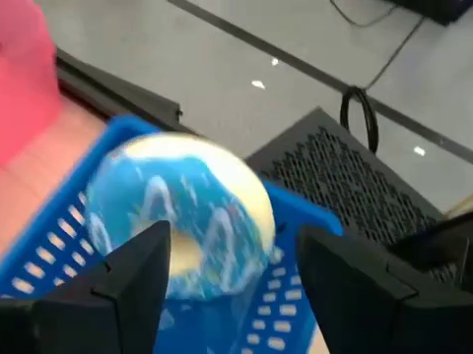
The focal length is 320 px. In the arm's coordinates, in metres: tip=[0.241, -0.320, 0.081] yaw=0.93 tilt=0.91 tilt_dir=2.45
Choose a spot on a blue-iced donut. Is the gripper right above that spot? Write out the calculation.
Blue-iced donut: at (178, 228)
Where the gripper would land: (225, 246)
Offset right in the image: about -0.018 m
Offset up in the image: about 0.007 m
Image right, in the arm's axes = (cos(yaw), sin(yaw)) = (cos(0.93), sin(0.93)) = (0.598, 0.802)
Image up, in the arm's axes = (-sin(yaw), cos(yaw)) = (-0.802, 0.598)
Move = offset right * image right + offset up * image up = -0.018 * (0.598, 0.802) + 0.007 * (-0.802, 0.598) = (-0.016, -0.010) m
Goal = tip + move = (0.241, -0.320) + (-0.016, -0.010) = (0.225, -0.330) m
Distance to move = sqrt((-0.016)^2 + (-0.010)^2) = 0.019 m
Lined up (within 0.02 m)? 0.019 < 0.02, so yes
